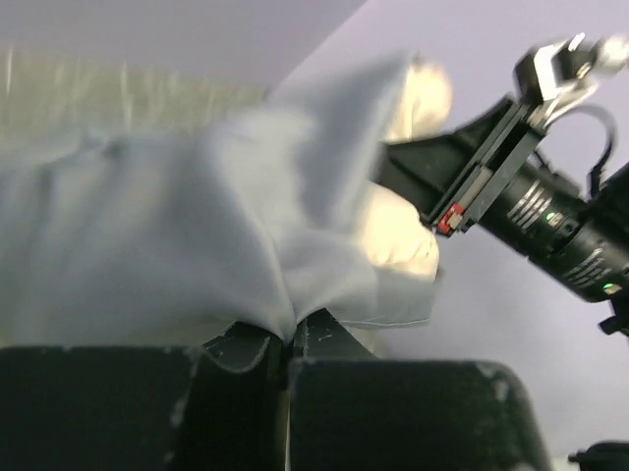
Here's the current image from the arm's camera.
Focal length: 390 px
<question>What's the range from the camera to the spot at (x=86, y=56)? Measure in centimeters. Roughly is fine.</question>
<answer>56 centimeters</answer>
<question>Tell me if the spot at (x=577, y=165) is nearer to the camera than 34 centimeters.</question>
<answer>nope</answer>
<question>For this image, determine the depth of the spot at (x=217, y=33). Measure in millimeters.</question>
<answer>634 millimeters</answer>
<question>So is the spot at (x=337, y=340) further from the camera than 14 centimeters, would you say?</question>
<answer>nope</answer>
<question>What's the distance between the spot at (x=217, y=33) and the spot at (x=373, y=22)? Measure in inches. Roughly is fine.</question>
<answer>12 inches</answer>
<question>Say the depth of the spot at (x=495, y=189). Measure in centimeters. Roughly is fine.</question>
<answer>25 centimeters</answer>
